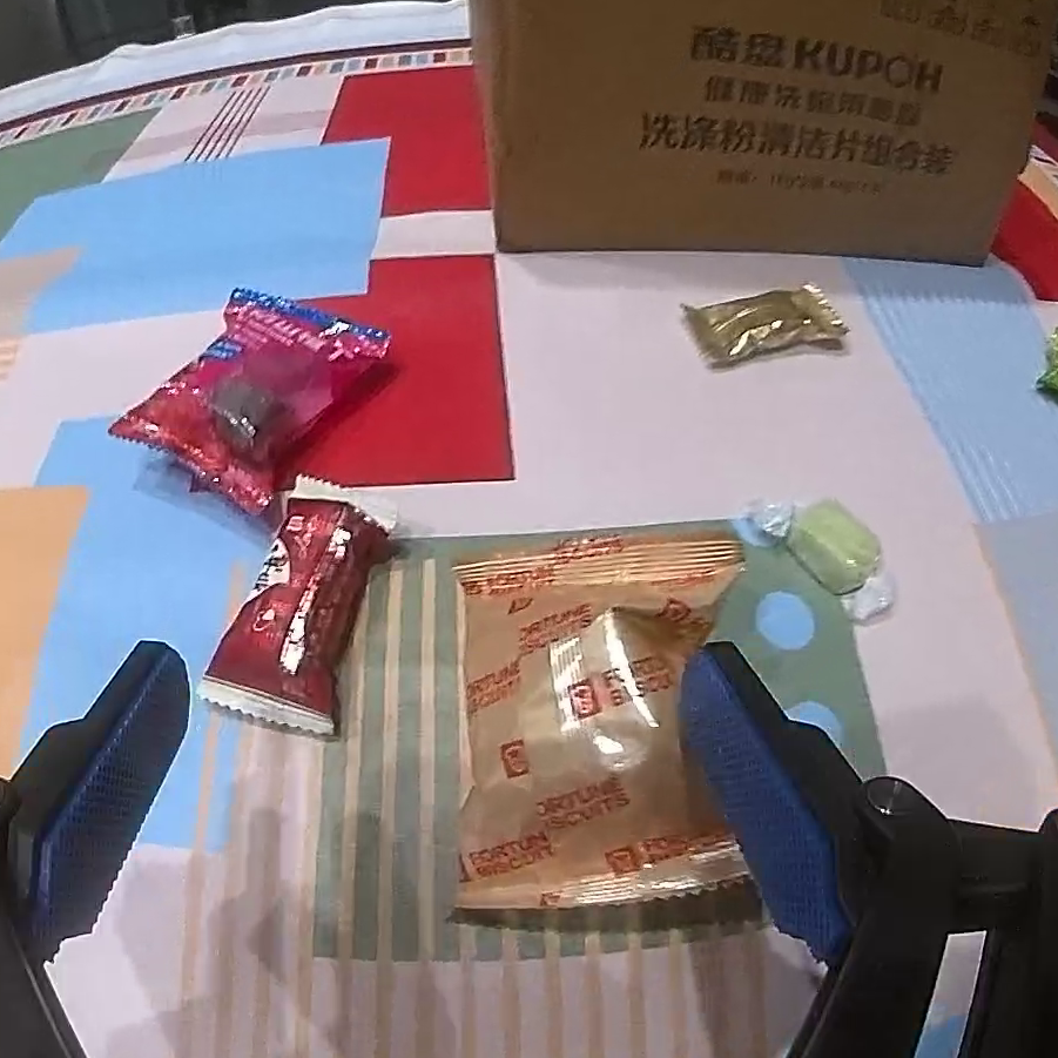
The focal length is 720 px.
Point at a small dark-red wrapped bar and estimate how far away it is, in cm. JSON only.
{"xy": [303, 610], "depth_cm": 16.4}
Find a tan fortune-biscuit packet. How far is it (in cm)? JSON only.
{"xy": [591, 715], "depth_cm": 12.4}
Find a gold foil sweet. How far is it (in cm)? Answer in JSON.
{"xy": [767, 325], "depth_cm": 22.9}
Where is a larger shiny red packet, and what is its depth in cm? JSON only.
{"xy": [256, 392], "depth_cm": 20.5}
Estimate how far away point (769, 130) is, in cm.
22.1
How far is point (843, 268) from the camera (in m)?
0.257
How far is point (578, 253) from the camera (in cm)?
26.9
